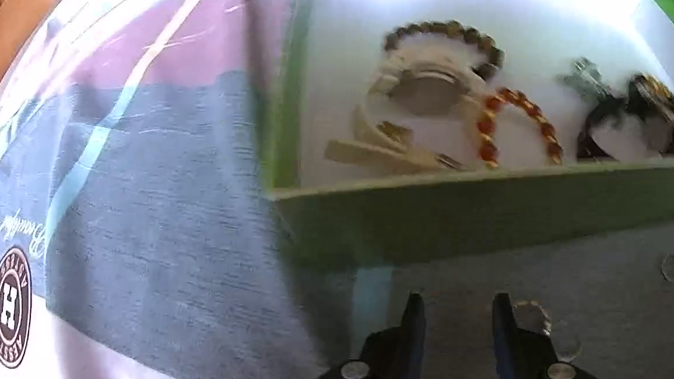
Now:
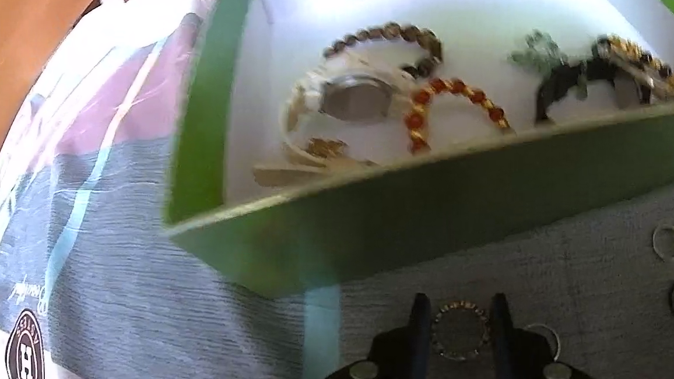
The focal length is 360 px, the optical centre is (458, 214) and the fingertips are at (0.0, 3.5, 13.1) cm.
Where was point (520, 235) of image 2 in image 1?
[555, 245]
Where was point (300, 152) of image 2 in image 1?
[380, 134]
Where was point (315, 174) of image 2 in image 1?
[392, 158]
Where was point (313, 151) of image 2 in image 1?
[387, 134]
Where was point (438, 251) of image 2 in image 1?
[490, 248]
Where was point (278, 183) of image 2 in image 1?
[350, 159]
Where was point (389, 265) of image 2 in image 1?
[443, 255]
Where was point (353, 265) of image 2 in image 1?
[411, 251]
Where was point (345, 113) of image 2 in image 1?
[411, 101]
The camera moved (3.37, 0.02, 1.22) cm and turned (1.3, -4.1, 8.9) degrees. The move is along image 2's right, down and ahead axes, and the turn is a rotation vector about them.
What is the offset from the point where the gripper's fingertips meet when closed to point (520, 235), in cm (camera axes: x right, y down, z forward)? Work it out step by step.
In image 1: (555, 245)
Lens distortion: small
With the camera's turn undone = (555, 245) rotated by (-1.3, 4.1, -8.9) degrees = (588, 236)
Disparity in x = 588 - 520 = 68 px
Pixels from centre = 588 - 458 = 130 px
Depth = (focal length · move right - pixels from centre · move ahead) / disparity = (360 · 3.37 - 130 · 1.22) / 68 = (1213.2 - 158.6) / 68 = 1054.6 / 68 = 15.5 cm
Right of the camera = (x - centre x) · depth / focal length = (520 - 458) · 15.5 / 360 = 2.7 cm
Down from the camera = (y - centre y) · depth / focal length = (235 - 214) · 15.5 / 360 = 0.9 cm
Offset = (right, down, depth) - fingertips = (2.7, 0.9, 15.5) - (0.0, 3.5, 13.1) = (2.7, -2.6, 2.4) cm
Between the fingers? no
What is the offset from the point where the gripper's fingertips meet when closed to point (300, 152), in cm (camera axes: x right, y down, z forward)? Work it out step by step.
In image 1: (380, 134)
Lens distortion: too large to triangulate
Estimated depth ≈ 12.5 cm
Right of the camera ≈ -5.9 cm
Down from the camera ≈ -2.3 cm
Offset = (right, down, depth) - fingertips = (-5.9, -2.3, 12.5) - (0.0, 3.5, 13.1) = (-5.9, -5.8, -0.6) cm
Between the fingers? no
